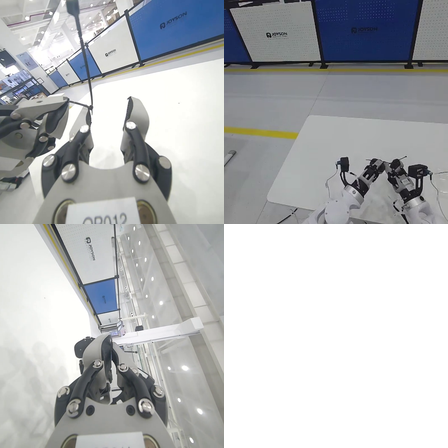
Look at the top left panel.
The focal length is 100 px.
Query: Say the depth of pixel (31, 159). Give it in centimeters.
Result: Around 12.7 cm
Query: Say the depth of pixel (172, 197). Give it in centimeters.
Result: Around 14.6 cm
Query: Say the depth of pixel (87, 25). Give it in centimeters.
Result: Around 406.4 cm
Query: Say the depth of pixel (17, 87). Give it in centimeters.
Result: Around 302.1 cm
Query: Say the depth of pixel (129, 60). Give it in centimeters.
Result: Around 184.9 cm
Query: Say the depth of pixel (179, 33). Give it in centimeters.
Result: Around 113.3 cm
